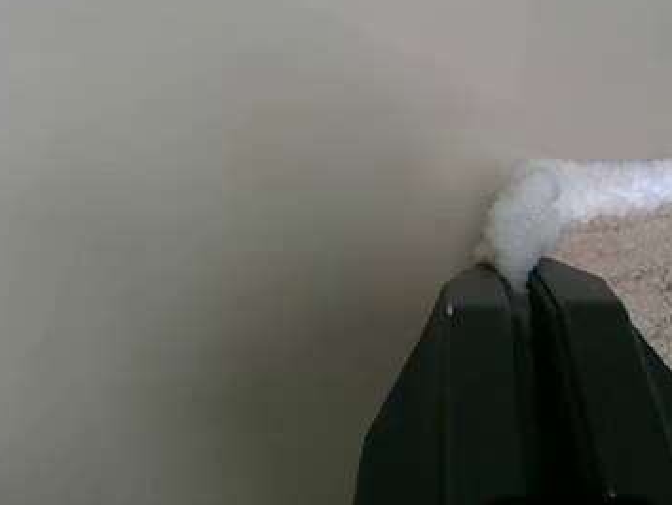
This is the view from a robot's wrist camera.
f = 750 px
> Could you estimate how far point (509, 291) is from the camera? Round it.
8 cm.
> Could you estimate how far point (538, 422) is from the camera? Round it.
7 cm.
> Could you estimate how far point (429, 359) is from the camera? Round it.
7 cm.
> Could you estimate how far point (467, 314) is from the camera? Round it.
7 cm.
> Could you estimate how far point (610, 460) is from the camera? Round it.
6 cm.
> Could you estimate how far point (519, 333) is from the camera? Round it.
8 cm.
